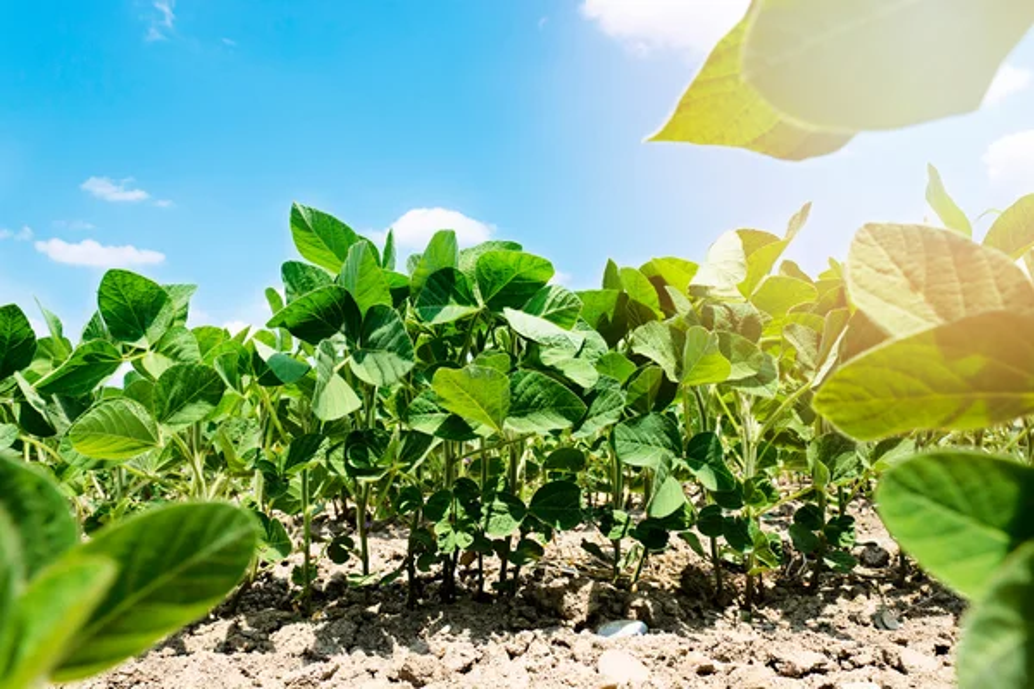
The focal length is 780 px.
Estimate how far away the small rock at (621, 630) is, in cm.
145.1
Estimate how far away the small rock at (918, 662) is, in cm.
132.6
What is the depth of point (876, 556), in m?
1.939
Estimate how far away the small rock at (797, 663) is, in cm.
131.5
